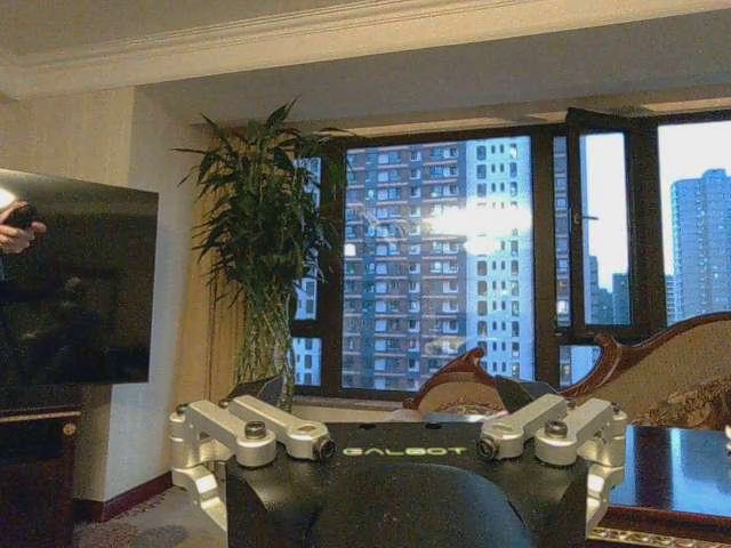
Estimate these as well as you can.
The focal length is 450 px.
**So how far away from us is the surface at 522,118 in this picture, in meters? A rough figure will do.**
Around 2.44 meters.

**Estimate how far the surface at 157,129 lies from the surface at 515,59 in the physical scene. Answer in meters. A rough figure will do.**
Approximately 1.61 meters.

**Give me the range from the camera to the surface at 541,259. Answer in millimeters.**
2482 millimeters from the camera.

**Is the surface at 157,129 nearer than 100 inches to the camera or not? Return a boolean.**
true

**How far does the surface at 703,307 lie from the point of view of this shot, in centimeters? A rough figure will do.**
It's about 229 centimeters away.

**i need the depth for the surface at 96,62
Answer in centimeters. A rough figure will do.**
Estimated at 187 centimeters.

